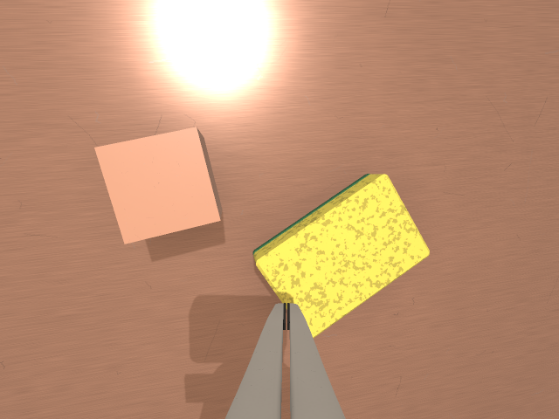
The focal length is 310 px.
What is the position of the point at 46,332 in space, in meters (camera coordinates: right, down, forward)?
(-0.152, 0.080, 0.200)

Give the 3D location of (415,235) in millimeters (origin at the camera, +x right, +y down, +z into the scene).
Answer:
(90, 17, 204)

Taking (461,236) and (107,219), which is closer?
(107,219)

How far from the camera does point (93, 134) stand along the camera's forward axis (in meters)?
0.190

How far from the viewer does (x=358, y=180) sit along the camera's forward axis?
0.715 ft

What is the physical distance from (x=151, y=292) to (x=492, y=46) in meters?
0.302

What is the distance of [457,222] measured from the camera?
240 millimetres

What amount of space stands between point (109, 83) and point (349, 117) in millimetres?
156

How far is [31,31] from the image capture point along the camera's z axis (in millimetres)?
178

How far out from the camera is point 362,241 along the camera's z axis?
198 millimetres

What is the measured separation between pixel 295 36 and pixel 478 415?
342 mm

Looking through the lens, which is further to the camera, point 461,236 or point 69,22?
point 461,236

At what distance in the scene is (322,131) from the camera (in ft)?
0.700

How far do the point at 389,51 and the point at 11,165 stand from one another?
254 millimetres

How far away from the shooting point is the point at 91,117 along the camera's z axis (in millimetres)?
189

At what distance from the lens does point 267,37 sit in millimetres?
200

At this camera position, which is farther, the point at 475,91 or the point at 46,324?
the point at 475,91

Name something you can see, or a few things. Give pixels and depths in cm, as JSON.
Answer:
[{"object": "sponge", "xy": [342, 251], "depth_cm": 19.7}, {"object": "block", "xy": [160, 183], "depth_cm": 15.4}]
